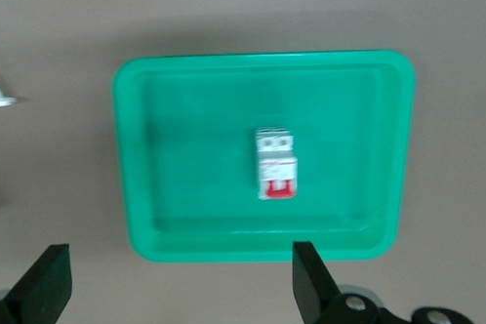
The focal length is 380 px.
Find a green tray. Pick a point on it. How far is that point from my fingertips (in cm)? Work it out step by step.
Where the fingertips would meet: at (181, 249), depth ≈ 16.4 cm
Green tray: at (189, 112), depth ≈ 45.7 cm
Forward = object depth - fingertip depth = 45.7 - 16.4 = 29.3 cm
Right of the fingertips ≈ -0.9 cm
Down from the fingertips ≈ -5.9 cm
Straight-line distance = sqrt(forward^2 + right^2 + down^2) = sqrt(29.3^2 + (-0.9)^2 + (-5.9)^2) = 29.9 cm
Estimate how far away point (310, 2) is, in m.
0.416
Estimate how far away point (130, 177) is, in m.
0.455
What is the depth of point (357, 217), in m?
0.489
